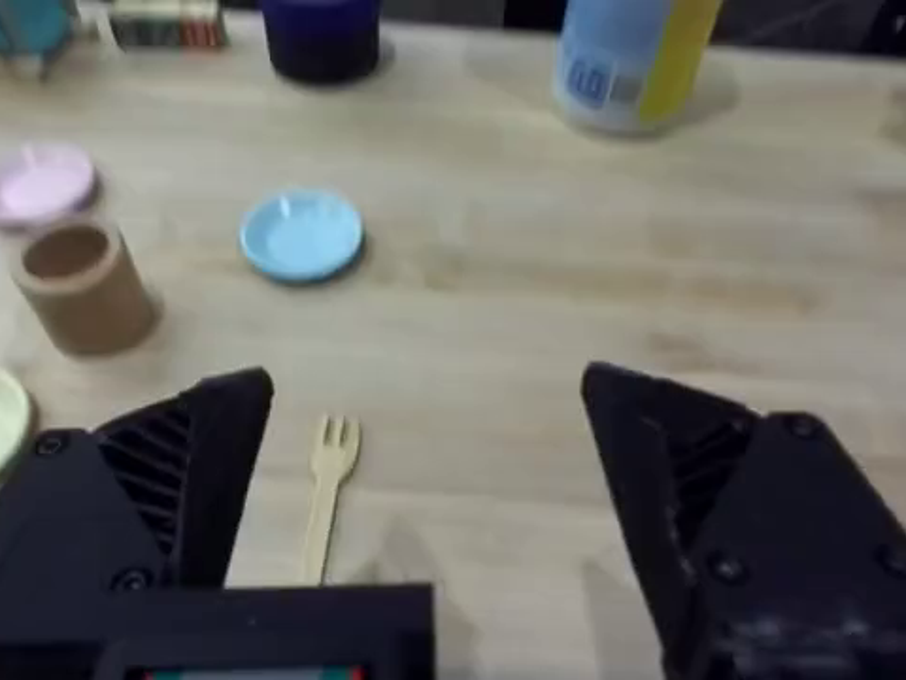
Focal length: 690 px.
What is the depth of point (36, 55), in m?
0.557
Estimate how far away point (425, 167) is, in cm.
51.2
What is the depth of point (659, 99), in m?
0.511
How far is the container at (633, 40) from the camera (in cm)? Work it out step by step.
True span ≈ 10.1 cm
Opposite edges: (557, 66), (699, 66)
Apparent span = 699 − 557 = 142 px
Depth = focal length × true span ÷ apparent span = 690 × 10.1 ÷ 142 = 49.1 cm
